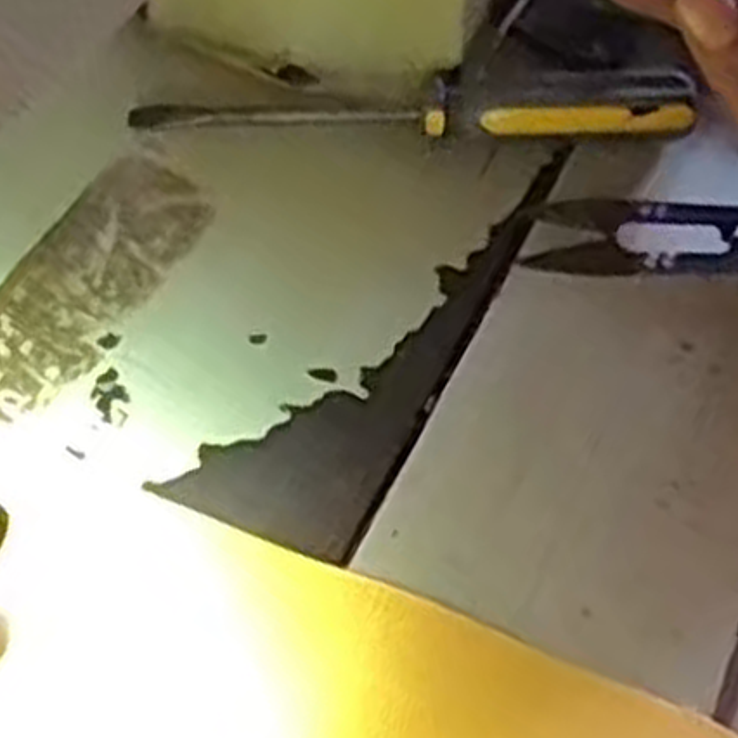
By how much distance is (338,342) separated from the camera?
37.9 cm

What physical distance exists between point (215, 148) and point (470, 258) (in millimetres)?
85

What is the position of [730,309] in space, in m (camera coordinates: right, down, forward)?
(0.102, -0.017, 0.387)

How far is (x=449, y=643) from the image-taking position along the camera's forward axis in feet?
1.059

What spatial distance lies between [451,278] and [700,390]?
7.7 centimetres

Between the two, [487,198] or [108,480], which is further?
[487,198]

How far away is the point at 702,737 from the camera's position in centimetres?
31.9

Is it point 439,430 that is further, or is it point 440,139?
point 440,139

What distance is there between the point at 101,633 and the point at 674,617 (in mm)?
135

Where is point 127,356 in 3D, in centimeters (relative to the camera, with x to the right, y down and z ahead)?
(-6.5, -0.4, 37.1)

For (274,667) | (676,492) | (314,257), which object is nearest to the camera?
(274,667)

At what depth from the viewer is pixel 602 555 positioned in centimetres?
34.4

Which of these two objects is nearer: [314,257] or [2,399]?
[2,399]

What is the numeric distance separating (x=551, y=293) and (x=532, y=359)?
0.082 ft

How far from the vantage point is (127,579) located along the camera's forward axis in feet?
1.082

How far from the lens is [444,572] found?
338 millimetres

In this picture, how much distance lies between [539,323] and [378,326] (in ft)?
0.150

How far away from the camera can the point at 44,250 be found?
1.279 feet

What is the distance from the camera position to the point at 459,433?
36.3 cm

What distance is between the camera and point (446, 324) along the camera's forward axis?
1.266ft

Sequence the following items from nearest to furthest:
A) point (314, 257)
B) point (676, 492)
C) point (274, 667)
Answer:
point (274, 667)
point (676, 492)
point (314, 257)

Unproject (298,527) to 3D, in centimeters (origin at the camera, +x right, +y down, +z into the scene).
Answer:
(-1.7, 3.9, 34.2)
